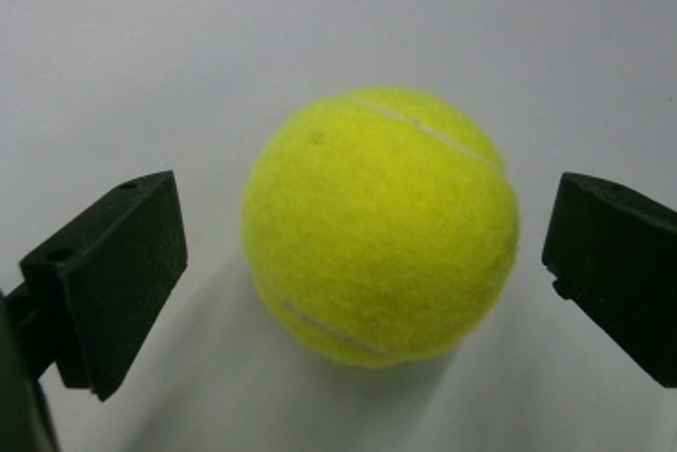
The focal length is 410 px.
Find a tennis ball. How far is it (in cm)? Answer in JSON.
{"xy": [380, 209], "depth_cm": 7.1}
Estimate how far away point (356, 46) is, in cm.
17.8
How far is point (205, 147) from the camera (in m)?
0.14
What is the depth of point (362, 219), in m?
0.07
